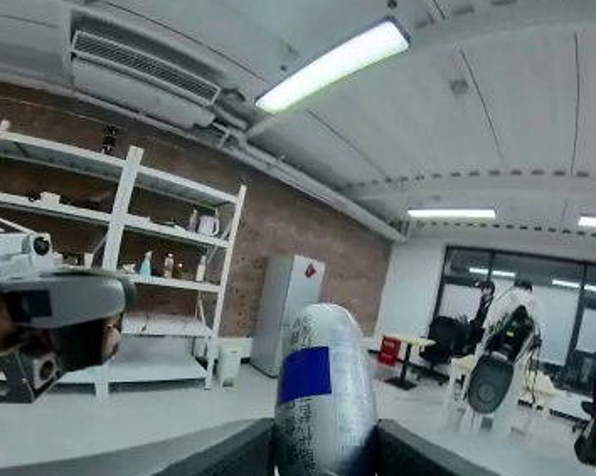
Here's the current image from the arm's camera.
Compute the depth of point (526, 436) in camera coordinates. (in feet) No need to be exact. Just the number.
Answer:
6
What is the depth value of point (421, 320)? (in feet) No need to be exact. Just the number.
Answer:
15
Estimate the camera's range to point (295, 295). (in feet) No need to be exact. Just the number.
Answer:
10
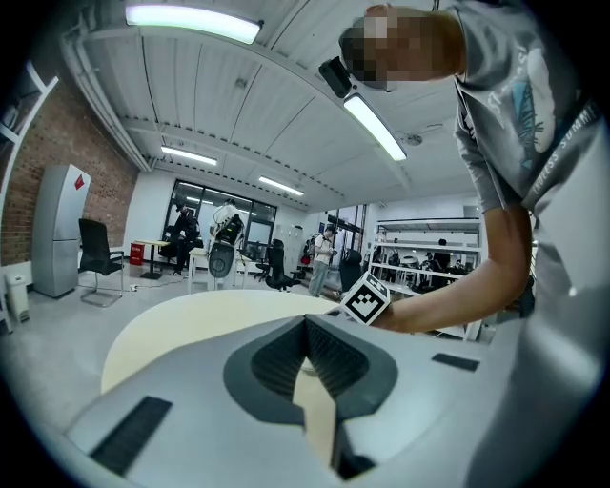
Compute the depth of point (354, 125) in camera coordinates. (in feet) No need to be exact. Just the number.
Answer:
5
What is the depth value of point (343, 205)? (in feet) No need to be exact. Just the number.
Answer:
15
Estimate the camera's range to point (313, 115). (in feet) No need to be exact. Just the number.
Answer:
5
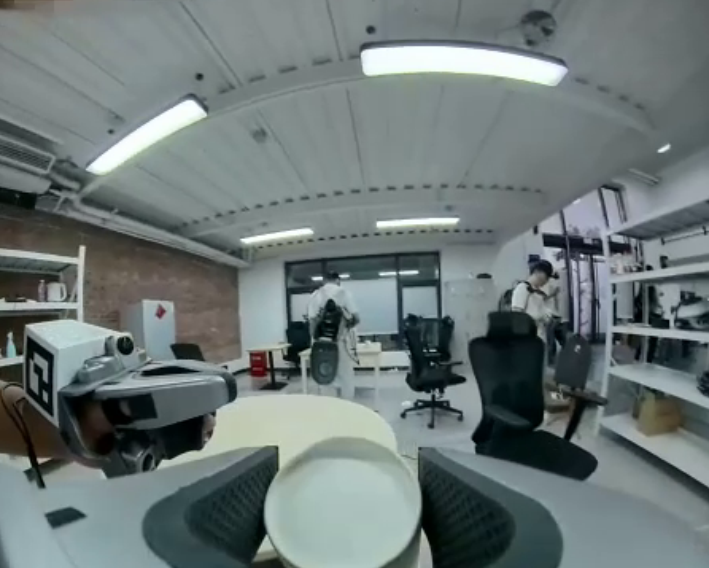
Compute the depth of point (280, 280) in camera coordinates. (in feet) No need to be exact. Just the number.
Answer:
17
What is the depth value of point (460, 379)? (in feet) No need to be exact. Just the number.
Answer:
7
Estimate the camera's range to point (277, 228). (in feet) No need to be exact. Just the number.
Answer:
14
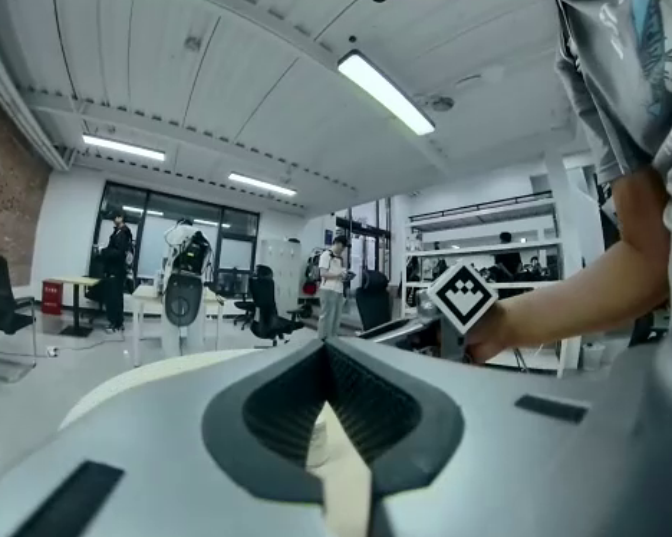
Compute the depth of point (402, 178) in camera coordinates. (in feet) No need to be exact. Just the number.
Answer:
12
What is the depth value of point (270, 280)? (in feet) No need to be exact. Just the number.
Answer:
8
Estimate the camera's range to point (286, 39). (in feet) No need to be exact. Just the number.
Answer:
3
